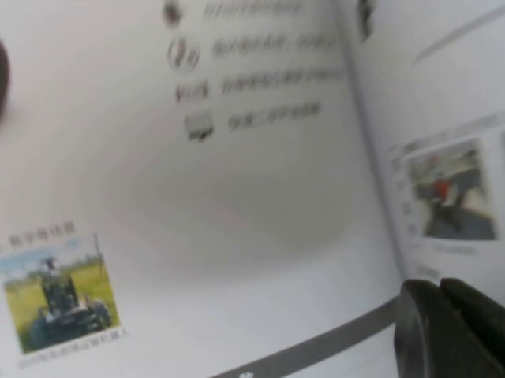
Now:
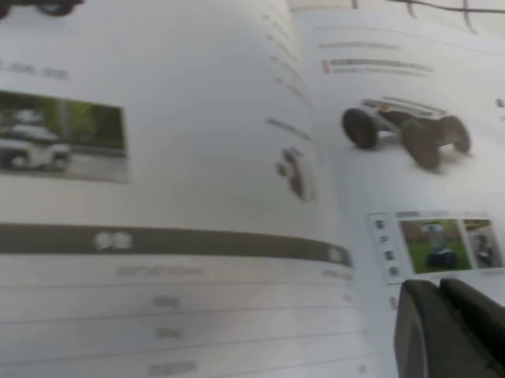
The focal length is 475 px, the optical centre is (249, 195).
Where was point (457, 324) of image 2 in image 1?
on the gripper
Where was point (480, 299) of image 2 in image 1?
on the gripper
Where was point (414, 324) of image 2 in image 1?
on the gripper
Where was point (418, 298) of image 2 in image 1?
on the gripper
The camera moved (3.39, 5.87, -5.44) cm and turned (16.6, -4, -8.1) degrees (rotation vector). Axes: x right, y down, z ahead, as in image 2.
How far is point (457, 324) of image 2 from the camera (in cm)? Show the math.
Match in image 1: it moves with the camera, so can't triangulate
Estimated depth ~ 8.9 cm
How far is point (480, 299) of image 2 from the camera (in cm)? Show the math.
Match in image 1: it moves with the camera, so can't triangulate
Estimated depth ~ 9.9 cm
